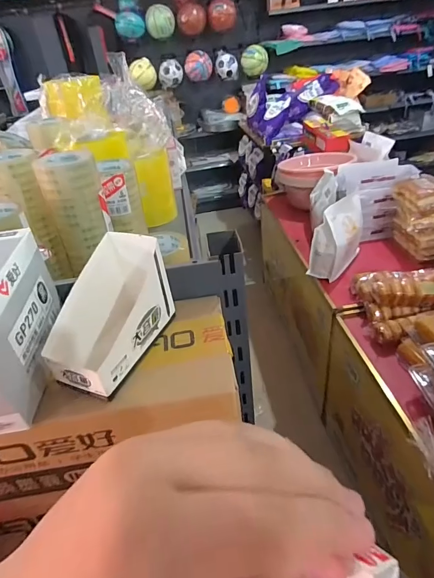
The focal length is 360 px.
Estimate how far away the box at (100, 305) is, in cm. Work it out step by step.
Edges: (156, 239), (65, 384)
Real size ≈ 16.8 cm
Size in pixels = √((156 - 65)² + (384 - 239)²) = 171 px
Distance = focal length × real size / size in pixels = 360 × 16.8 / 171 = 35.4 cm
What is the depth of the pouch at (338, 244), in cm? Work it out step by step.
Edges: (346, 195), (330, 283)
Real size ≈ 37.5 cm
Size in pixels = √((346 - 330)² + (283 - 195)²) = 89 px
Distance = focal length × real size / size in pixels = 360 × 37.5 / 89 = 151.7 cm
